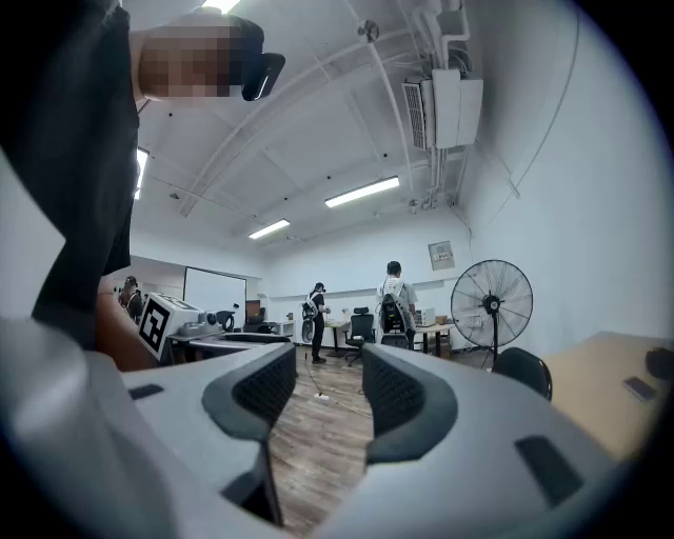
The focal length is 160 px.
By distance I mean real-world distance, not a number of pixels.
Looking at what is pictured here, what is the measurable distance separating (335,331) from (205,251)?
403.8 centimetres

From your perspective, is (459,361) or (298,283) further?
(298,283)

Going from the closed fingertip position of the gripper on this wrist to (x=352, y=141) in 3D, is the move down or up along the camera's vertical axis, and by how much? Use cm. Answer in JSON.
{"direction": "up", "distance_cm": 205.4}

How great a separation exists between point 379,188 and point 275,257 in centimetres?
409.8

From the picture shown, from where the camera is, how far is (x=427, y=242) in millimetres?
3120

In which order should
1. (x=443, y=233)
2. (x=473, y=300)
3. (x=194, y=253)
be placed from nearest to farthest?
(x=473, y=300)
(x=443, y=233)
(x=194, y=253)

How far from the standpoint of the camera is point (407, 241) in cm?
333.9

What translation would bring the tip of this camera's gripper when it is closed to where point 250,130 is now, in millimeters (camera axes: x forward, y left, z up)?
(1601, 1111, 2072)

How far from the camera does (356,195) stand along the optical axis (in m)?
2.414

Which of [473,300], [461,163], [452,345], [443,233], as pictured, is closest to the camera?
[473,300]

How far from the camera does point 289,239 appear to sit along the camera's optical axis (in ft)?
14.591

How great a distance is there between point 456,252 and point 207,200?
5006mm

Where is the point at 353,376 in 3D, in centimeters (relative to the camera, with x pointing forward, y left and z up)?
(231.9, -42.2, -176.2)

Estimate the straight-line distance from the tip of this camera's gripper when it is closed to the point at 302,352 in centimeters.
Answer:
429.6

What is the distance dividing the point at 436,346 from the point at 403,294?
1173 mm

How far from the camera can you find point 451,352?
8.125 feet

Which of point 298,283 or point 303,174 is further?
point 298,283

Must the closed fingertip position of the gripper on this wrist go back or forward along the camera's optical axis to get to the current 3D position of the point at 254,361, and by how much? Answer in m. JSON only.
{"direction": "back", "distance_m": 0.034}

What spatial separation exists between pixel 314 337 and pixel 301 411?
1696mm

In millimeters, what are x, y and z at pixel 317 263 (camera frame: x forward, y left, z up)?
(4415, 291, 171)

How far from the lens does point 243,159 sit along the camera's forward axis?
211.2cm

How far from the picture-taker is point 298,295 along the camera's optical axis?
461.5 centimetres

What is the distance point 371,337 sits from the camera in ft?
10.028

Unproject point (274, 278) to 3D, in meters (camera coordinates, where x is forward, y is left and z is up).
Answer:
(5.204, 1.806, -0.292)

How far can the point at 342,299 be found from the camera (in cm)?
394.7

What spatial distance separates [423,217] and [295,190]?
114.63 inches

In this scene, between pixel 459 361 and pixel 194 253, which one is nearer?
pixel 459 361
